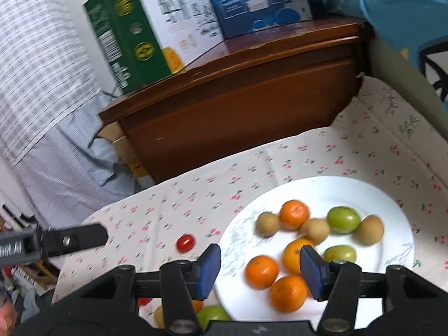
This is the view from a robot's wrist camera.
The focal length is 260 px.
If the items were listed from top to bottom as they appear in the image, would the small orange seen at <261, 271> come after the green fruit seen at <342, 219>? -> yes
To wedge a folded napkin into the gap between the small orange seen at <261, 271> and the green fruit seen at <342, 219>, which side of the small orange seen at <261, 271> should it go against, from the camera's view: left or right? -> right
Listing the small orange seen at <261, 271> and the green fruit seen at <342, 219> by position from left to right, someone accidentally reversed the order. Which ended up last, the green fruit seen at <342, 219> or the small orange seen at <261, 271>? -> the small orange
